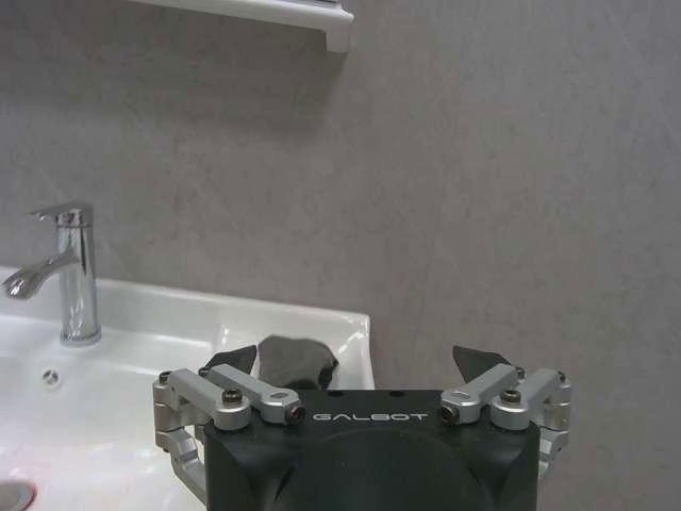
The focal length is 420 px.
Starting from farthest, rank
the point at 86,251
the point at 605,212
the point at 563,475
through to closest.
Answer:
the point at 563,475 > the point at 605,212 > the point at 86,251

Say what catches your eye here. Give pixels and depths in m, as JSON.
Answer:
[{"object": "towel", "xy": [296, 361], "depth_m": 0.489}]

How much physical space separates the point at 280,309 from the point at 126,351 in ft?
0.719

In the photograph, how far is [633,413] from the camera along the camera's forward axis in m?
0.687

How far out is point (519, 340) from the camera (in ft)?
2.149

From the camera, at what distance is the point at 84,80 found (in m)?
0.559

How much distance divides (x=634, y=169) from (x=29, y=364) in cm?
87.4

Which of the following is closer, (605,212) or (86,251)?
(86,251)

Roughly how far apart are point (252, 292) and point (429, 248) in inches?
10.79

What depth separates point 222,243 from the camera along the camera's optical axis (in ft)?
2.000

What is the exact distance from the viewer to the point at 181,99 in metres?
0.564

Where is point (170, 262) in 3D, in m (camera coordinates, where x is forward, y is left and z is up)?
(0.616, 0.245, -0.007)

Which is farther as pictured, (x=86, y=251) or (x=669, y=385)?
(x=669, y=385)

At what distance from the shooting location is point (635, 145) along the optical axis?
589 millimetres

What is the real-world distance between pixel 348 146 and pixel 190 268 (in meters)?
0.294

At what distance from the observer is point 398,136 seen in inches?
22.78

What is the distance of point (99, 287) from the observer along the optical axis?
0.604 metres

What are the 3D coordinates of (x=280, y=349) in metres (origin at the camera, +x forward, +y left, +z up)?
(0.523, 0.068, -0.117)
